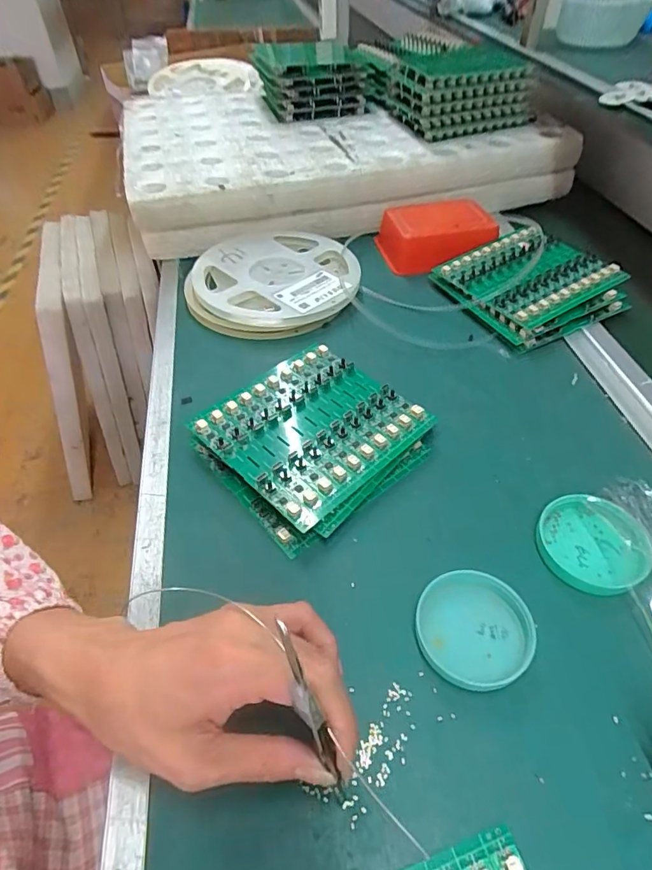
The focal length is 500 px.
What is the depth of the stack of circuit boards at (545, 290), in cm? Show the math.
Edge pixels: (430, 274), (629, 307)
Real size ≈ 20.6 cm
Size in pixels = √((629 − 430)² + (307 − 274)²) = 202 px
Distance = focal length × real size / size in pixels = 500 × 20.6 / 202 = 51.0 cm
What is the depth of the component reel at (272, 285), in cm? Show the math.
Edge pixels: (184, 295), (361, 276)
Real size ≈ 19.0 cm
Size in pixels = √((361 − 184)² + (295 − 276)²) = 178 px
Distance = focal length × real size / size in pixels = 500 × 19.0 / 178 = 53.4 cm
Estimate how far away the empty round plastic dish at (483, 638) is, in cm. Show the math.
Edge pixels: (415, 631), (536, 631)
Real size ≈ 7.1 cm
Size in pixels = 536 − 415 = 121 px
Distance = focal length × real size / size in pixels = 500 × 7.1 / 121 = 29.3 cm
